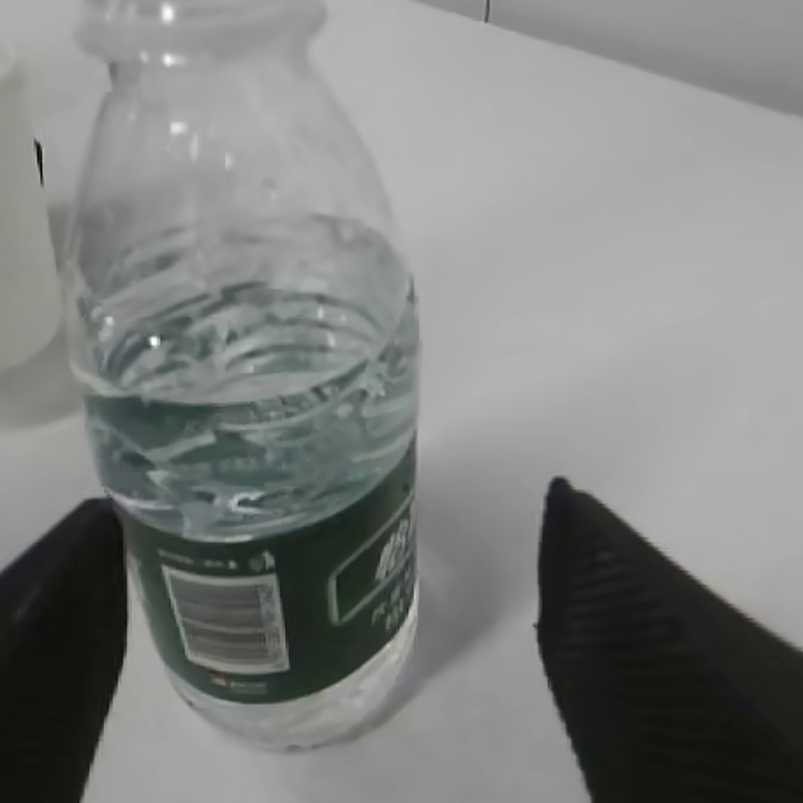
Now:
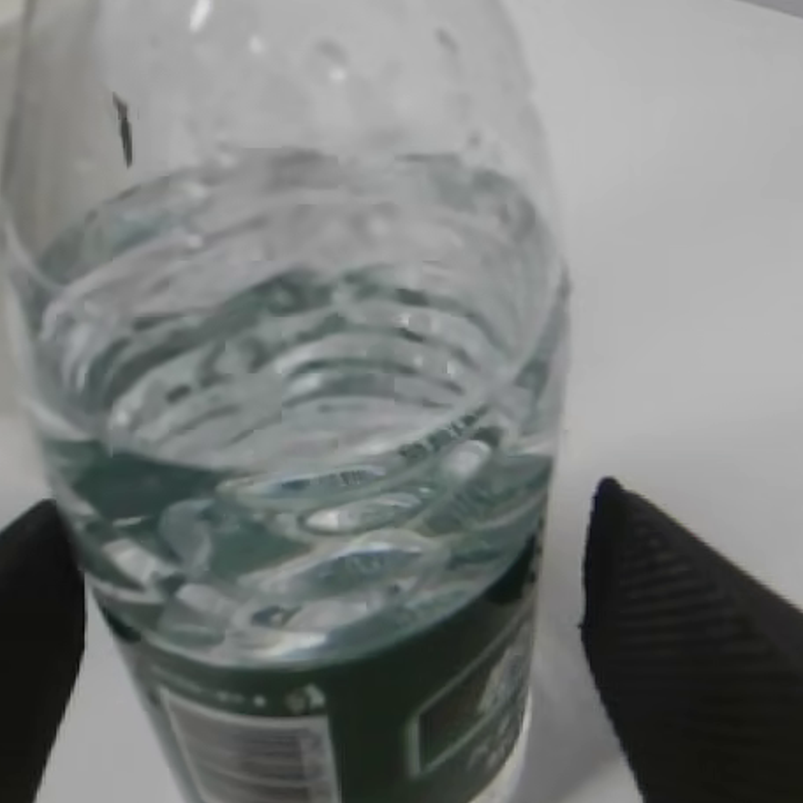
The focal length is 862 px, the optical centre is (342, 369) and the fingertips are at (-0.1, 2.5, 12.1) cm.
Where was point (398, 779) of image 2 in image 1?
[324, 624]
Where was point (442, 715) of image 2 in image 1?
[351, 579]
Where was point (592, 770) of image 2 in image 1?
[464, 639]
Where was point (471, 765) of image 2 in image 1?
[373, 621]
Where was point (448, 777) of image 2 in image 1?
[358, 628]
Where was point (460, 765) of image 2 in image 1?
[365, 619]
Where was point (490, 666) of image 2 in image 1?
[381, 546]
